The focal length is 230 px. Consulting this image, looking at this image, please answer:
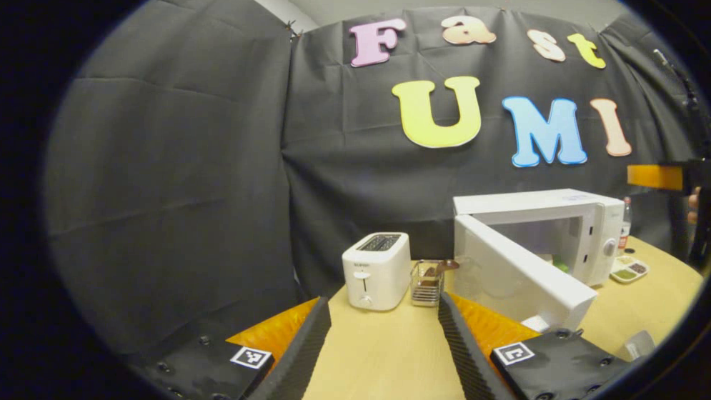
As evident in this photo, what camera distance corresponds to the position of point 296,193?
943 millimetres

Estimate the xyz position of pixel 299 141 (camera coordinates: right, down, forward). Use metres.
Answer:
(-0.242, -0.279, 0.930)

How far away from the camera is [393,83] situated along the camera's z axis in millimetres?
837

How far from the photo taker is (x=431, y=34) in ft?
2.543

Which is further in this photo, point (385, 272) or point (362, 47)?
point (362, 47)

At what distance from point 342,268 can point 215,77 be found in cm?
102.5

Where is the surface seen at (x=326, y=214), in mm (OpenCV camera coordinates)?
(-120, 68, 922)

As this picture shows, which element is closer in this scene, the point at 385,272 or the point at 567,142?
the point at 385,272

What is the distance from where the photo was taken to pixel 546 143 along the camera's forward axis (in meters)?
0.630

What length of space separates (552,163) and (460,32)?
2.665ft

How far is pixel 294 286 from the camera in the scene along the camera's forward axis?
2.945 feet

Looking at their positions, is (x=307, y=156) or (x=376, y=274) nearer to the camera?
(x=376, y=274)

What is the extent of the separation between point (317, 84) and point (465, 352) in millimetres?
1116

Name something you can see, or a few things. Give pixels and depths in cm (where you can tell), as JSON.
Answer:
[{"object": "divided food tray", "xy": [628, 269]}, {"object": "small wire rack", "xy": [427, 283]}, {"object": "white toaster", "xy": [376, 269], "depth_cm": 49.5}, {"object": "white microwave", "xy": [569, 205], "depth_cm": 34.3}, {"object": "wooden table", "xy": [380, 377]}]

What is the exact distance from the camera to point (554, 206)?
368mm

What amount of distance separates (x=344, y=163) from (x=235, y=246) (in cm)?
53.4

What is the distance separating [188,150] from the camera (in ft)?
1.852

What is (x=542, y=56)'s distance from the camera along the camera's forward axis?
1.877ft
